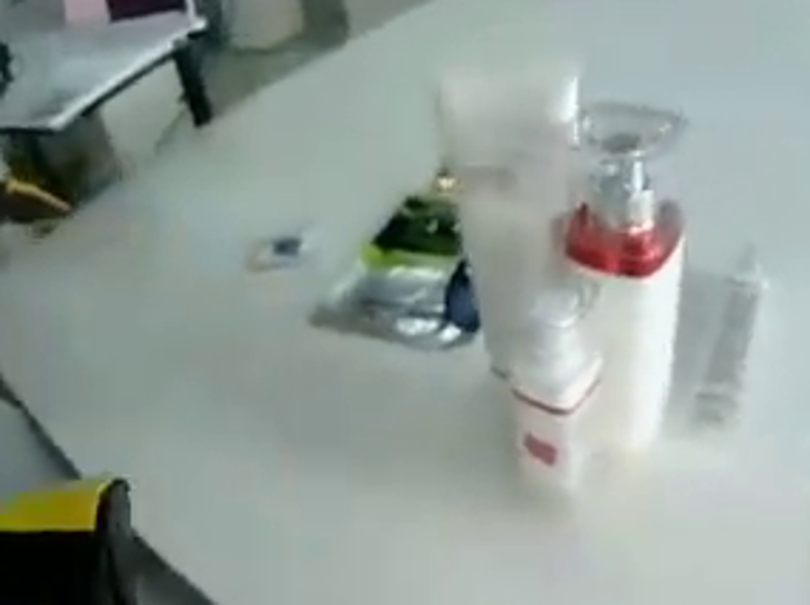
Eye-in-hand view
Operator: If the small bottle near (555, 373) gets towed away from the middle of the image, which side goes last, right or left?
Robot: left
Operator: If an object sitting exactly at the photo's centre swapped places with the tall bottle near (626, 234), which way would the tall bottle near (626, 234) move, right or left?
Robot: left
Operator: If the photo is cropped starting at the lower edge, would the tall bottle near (626, 234) be removed before the small bottle near (555, 373)?
Robot: no
Operator: If this photo were rotated 90 degrees counterclockwise, would the tall bottle near (626, 234) end up nearer the top or bottom?
Robot: top
Operator: If pixel rows were numbered from the bottom of the photo upward, which of the small bottle near (555, 373) or the tall bottle near (626, 234) would sit on a higher-numbered row?
Robot: the tall bottle
